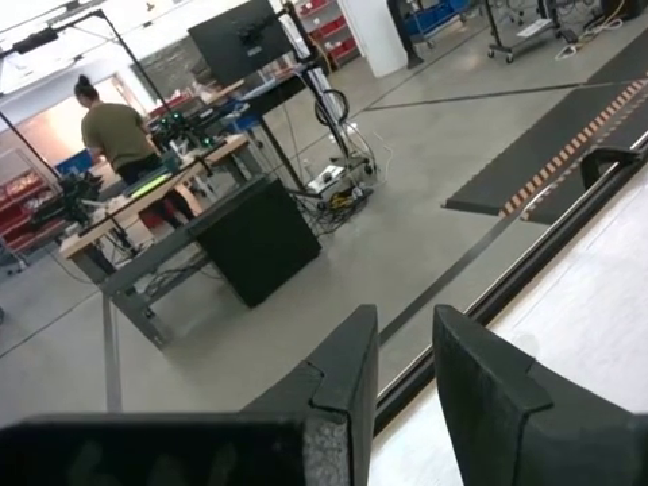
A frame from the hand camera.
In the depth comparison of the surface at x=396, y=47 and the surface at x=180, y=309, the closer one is the surface at x=180, y=309.
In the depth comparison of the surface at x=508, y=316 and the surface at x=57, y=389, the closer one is the surface at x=508, y=316.
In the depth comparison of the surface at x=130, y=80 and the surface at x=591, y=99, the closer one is the surface at x=591, y=99.
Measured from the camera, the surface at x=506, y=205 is 2.14 meters away.
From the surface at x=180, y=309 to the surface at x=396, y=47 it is 3.74 meters.
